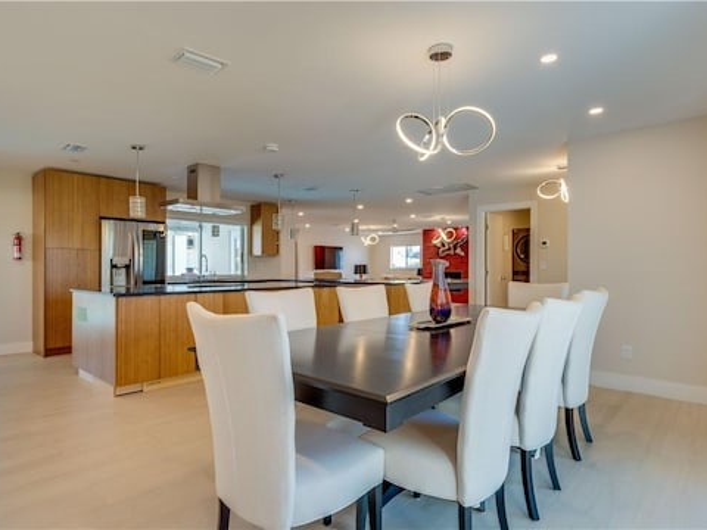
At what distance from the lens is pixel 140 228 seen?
6.15 metres

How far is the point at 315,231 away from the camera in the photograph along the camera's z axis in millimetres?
13283

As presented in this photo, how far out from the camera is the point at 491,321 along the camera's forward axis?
149cm

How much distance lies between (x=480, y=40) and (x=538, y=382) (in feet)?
5.95

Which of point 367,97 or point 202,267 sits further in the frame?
point 202,267

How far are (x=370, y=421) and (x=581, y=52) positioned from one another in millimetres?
2460

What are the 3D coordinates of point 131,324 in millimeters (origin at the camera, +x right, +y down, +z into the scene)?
(-2016, 541, 3784)

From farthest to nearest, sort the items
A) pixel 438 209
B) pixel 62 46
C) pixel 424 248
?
pixel 424 248
pixel 438 209
pixel 62 46

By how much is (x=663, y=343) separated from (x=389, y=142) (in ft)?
10.2

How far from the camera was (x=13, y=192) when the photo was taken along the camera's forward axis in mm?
5489

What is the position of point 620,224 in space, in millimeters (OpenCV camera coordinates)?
(2486, -378, 4070)

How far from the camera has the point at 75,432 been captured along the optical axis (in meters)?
2.85

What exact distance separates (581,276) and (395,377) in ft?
11.4

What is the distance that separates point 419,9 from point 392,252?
14.0 metres

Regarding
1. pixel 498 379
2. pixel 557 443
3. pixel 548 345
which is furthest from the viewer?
pixel 557 443

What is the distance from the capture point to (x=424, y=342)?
86.6 inches

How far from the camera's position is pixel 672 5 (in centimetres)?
209

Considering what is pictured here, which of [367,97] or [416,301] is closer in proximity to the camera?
[367,97]

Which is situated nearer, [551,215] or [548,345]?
[548,345]

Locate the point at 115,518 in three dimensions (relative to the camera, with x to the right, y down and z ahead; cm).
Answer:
(-108, 115, 189)

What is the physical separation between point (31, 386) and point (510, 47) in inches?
190

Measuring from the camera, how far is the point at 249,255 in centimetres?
854

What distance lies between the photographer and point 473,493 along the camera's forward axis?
154cm
